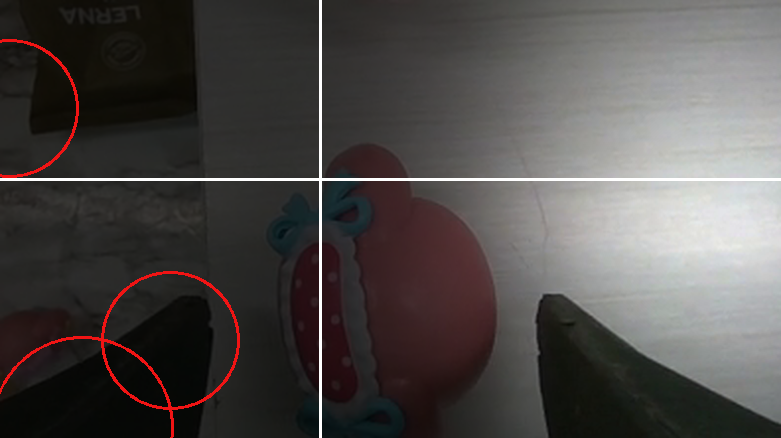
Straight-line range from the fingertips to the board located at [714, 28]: 4.3 inches.
